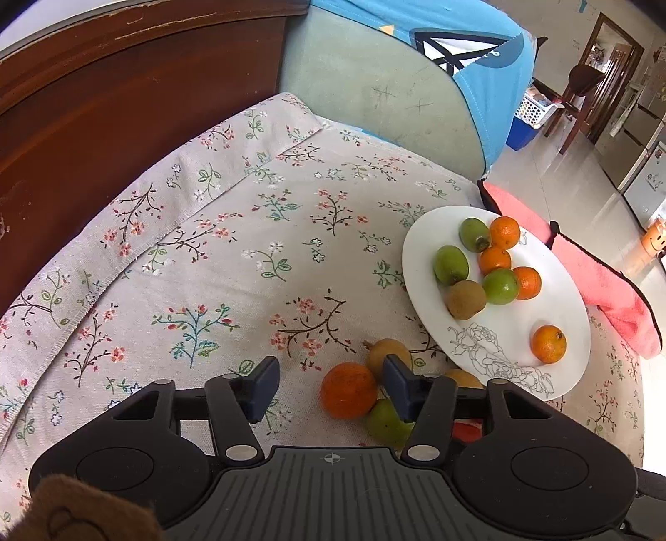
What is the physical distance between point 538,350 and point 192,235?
0.286 metres

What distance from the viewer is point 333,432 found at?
0.163 meters

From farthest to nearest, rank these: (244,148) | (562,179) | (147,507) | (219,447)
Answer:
(562,179) > (244,148) > (219,447) > (147,507)

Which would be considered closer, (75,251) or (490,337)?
(75,251)

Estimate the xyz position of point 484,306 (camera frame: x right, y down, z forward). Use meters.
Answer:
(0.123, 0.015, 0.232)

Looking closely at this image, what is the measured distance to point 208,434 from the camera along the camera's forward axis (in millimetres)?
146

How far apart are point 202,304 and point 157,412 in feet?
0.415

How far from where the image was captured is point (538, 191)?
3.825ft

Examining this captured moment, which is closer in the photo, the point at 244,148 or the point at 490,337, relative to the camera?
the point at 490,337

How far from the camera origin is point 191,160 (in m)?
0.233

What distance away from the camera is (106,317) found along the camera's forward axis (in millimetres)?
172

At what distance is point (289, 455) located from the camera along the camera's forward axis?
0.201ft

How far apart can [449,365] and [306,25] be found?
0.420 metres

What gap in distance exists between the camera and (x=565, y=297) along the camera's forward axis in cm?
25.0

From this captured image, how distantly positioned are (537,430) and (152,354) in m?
0.194

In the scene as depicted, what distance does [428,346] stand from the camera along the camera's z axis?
20.5 centimetres

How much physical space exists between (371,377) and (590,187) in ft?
7.876

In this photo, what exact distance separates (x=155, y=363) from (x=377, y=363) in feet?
0.435

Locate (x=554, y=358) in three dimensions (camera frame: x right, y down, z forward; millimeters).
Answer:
(171, 54, 192)

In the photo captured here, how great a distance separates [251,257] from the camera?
0.220 m

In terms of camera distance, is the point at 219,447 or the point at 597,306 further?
the point at 597,306

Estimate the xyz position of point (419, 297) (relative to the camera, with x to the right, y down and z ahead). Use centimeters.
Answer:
(6.1, 0.7, 21.6)

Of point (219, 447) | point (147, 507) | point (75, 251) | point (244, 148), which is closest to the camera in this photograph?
point (147, 507)
